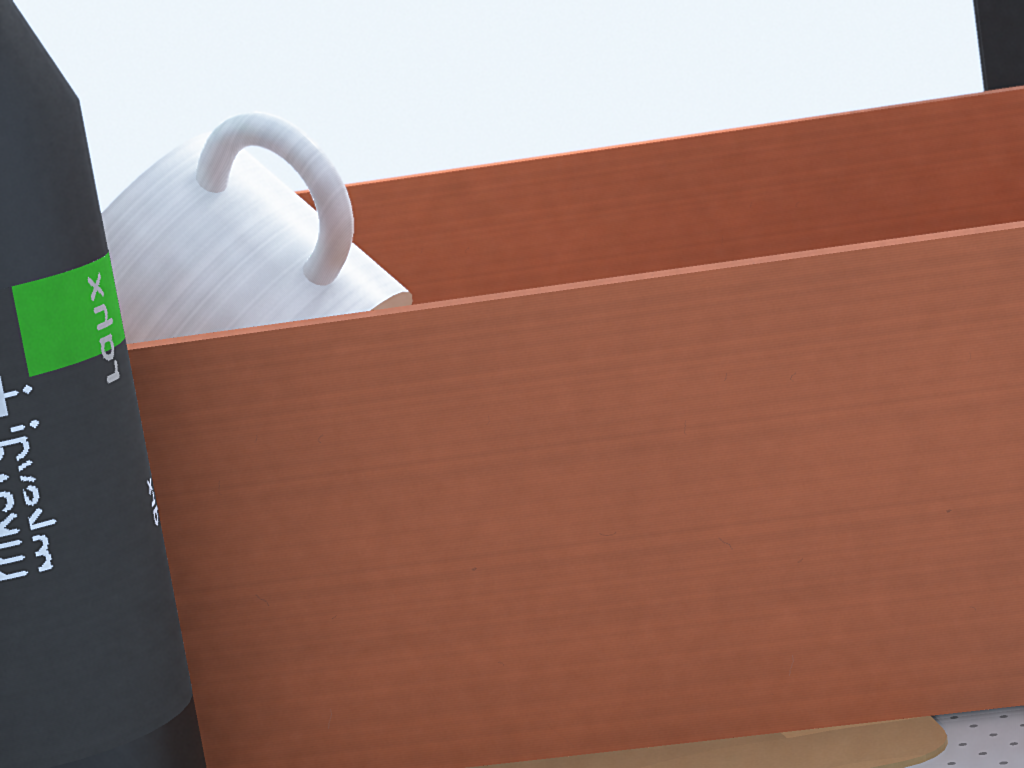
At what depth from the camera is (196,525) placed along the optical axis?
666 millimetres

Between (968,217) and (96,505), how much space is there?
419mm

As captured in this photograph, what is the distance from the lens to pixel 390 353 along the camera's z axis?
651 mm

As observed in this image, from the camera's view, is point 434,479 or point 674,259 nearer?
point 434,479

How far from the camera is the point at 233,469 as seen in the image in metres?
0.66

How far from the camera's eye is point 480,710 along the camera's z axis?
26.30 inches

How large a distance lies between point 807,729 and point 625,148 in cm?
31.8

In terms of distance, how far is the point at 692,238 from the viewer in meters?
0.93

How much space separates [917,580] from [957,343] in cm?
6.1

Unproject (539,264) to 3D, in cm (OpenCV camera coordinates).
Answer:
(1.0, -4.3, 93.8)

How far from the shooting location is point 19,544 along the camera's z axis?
0.59 meters

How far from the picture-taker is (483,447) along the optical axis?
0.65 meters

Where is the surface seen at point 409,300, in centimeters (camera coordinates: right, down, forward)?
(-3.1, -2.5, 79.6)

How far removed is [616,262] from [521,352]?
0.29m

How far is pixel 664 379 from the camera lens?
64.4 centimetres

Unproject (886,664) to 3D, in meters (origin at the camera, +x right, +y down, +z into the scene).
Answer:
(0.094, 0.070, 0.654)

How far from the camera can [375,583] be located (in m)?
0.66

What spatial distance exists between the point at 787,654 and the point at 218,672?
146 mm

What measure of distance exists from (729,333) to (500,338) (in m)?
0.06

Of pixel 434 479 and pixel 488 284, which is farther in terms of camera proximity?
pixel 488 284

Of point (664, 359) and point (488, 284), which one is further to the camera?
point (488, 284)
